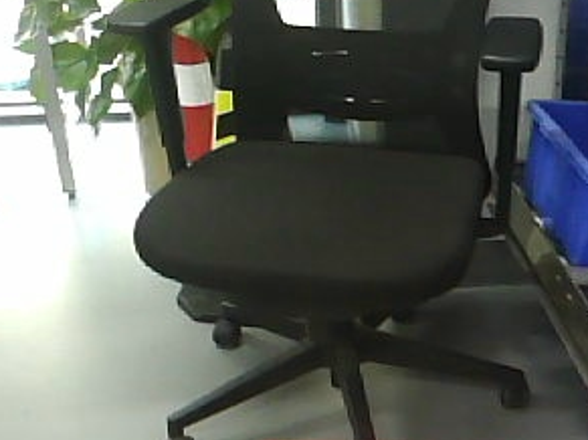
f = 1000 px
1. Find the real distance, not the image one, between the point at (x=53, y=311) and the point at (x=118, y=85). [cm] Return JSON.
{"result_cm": 62}
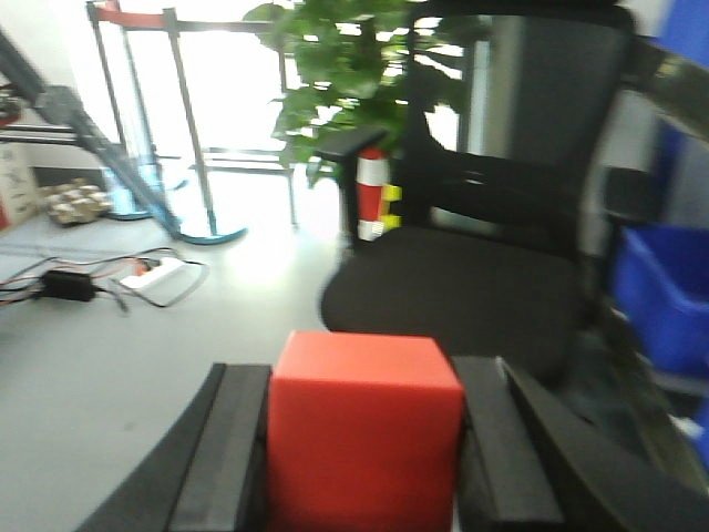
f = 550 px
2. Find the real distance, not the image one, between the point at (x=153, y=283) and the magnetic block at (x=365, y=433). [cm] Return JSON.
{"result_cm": 196}
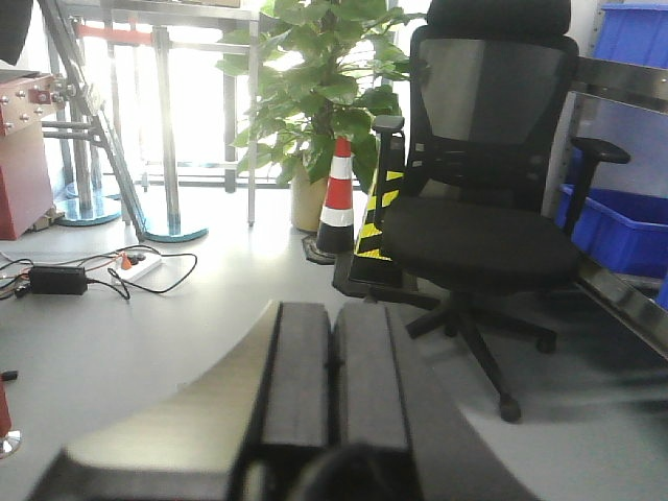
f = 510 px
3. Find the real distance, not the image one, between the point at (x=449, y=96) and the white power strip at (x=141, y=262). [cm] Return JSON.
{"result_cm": 127}
